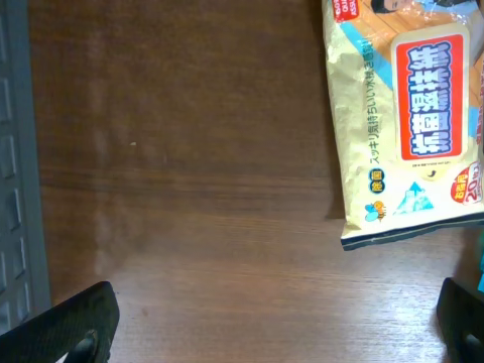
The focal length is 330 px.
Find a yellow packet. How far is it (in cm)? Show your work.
Position in the image: (403, 43)
Opposite edges: (334, 125), (482, 114)
Span in the image = sqrt((482 - 334)^2 + (125 - 114)^2) = 148 px
True span: about 10.7 cm
Distance from the camera = focal length * true span / span in the image = 330 * 10.7 / 148 = 23.9 cm
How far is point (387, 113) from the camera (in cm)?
24.6
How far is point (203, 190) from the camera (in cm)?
28.1
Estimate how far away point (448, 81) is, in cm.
23.1
